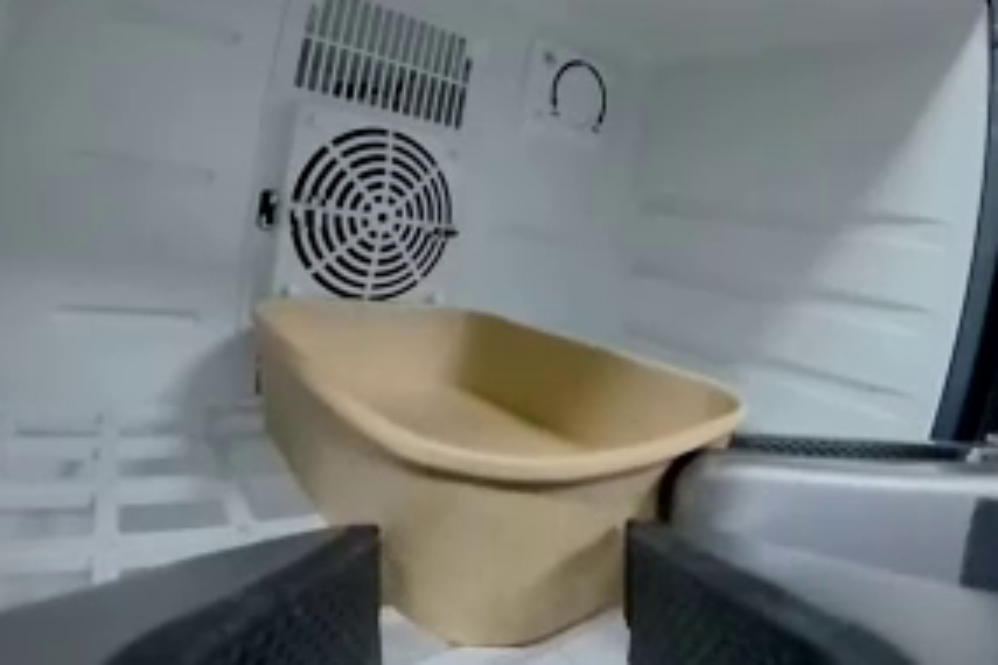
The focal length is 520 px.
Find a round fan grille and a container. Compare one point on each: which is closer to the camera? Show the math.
Round fan grille: at (369, 201), depth ≈ 23.2 cm
Container: at (470, 463), depth ≈ 9.1 cm
Comparison: 9.1 < 23.2
Answer: container
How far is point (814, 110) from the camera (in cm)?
24.5
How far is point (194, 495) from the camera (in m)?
0.134
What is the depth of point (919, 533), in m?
0.079
